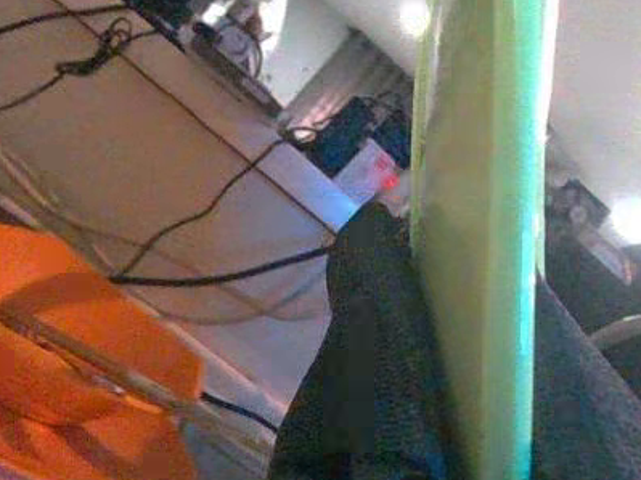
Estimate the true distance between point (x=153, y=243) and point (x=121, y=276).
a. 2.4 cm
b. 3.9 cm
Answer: b.
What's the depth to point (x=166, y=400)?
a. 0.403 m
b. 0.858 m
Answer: a.
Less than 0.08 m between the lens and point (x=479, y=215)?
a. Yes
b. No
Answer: a.
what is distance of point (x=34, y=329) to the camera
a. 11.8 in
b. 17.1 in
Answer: b.
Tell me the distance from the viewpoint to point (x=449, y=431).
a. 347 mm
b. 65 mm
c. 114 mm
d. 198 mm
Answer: b.
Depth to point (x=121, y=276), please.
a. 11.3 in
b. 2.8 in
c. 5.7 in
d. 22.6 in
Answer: d.
